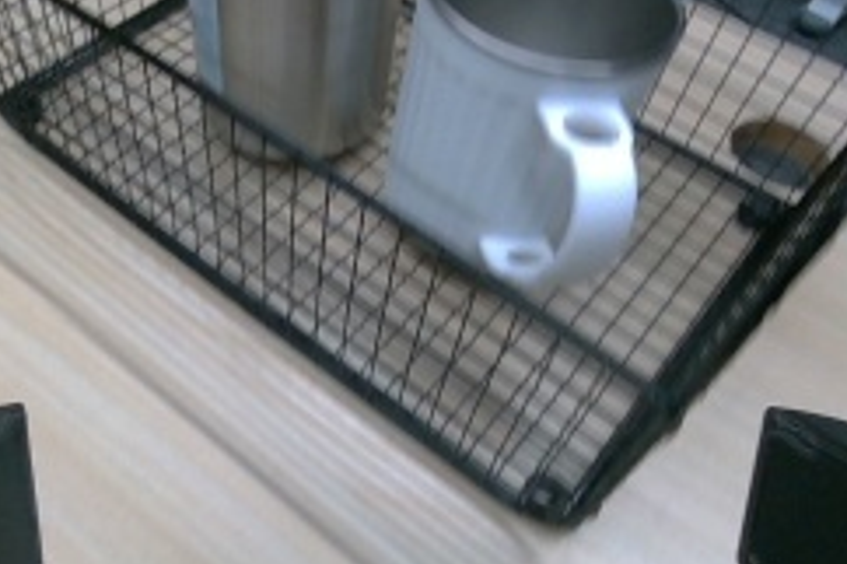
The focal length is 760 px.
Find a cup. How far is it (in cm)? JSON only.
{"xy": [292, 19], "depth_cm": 27.8}
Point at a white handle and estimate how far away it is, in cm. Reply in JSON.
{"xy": [586, 127], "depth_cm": 23.3}
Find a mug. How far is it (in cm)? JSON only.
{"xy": [467, 162], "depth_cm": 26.4}
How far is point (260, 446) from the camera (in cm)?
28.3
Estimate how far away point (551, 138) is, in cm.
22.8
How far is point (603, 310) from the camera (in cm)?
31.7
